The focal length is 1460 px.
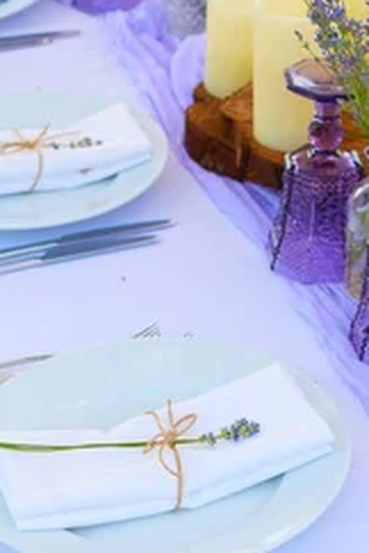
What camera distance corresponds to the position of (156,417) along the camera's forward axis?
0.97m

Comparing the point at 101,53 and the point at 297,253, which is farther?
the point at 101,53

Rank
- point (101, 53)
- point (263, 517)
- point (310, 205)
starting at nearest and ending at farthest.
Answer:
point (263, 517) → point (310, 205) → point (101, 53)

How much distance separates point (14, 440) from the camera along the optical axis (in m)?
0.96

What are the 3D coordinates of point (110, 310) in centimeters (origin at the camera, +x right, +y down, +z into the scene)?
(-6, 3, 117)

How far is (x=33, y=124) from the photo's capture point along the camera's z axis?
1.42 m

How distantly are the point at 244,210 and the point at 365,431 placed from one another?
0.34 meters

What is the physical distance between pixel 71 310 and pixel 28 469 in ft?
0.86

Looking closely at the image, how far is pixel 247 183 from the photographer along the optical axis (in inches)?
53.2

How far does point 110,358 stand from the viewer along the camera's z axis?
105 centimetres

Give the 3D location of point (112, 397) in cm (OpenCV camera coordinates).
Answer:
(-5, 8, 102)

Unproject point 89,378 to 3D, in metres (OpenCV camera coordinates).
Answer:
(-0.07, 0.07, 1.03)

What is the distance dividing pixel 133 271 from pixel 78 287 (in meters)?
0.05

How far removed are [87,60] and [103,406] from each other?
27.3 inches

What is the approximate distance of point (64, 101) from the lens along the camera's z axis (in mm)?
1444

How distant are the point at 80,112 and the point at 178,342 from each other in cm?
44

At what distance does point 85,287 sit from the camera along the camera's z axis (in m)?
1.21

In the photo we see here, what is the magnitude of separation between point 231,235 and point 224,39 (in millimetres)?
217

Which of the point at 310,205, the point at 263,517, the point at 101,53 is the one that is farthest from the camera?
the point at 101,53

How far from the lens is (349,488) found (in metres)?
0.97

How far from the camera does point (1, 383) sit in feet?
3.55

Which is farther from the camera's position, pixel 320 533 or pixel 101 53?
pixel 101 53
